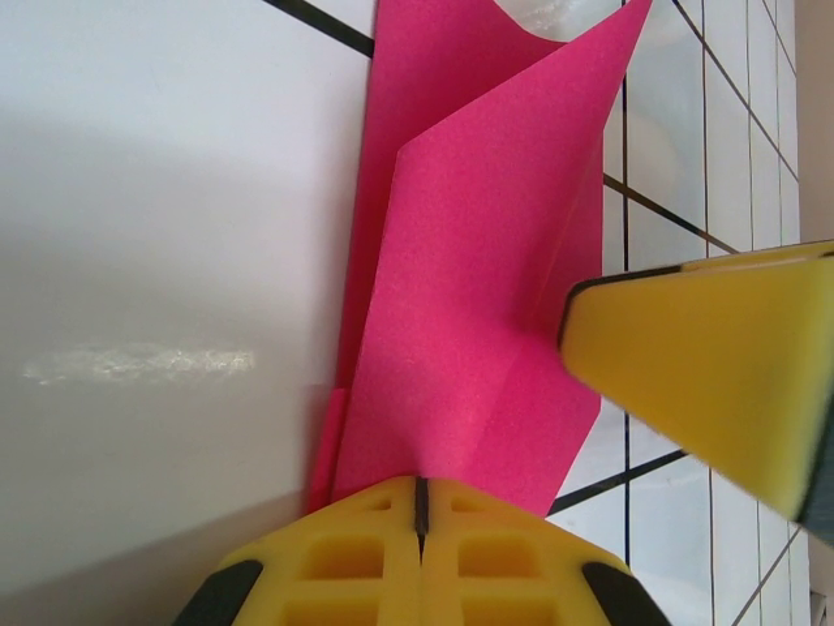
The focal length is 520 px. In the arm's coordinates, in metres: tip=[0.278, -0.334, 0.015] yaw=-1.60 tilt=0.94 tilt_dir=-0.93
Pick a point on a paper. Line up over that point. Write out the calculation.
Paper: pixel (478, 215)
Spot straight below the gripper: (393, 495)
Offset right in the image ≈ 0.009 m
Offset up in the image ≈ 0.053 m
Image right, in the arm's axes = (cos(yaw), sin(yaw)) = (cos(-1.60), sin(-1.60)) = (-0.029, -1.000)
Image up, in the arm's axes = (-sin(yaw), cos(yaw)) = (1.000, -0.029)
Move = offset right · image right + offset up · image up = 0.009 · (-0.029, -1.000) + 0.053 · (1.000, -0.029) = (0.053, -0.011) m
New position = tip + move = (0.278, -0.334) + (0.053, -0.011) = (0.331, -0.345) m
Length of the move = √(0.053² + (-0.011)²) = 0.054 m
Lined up already (within 0.02 m)? 0.054 ≥ 0.02, so no
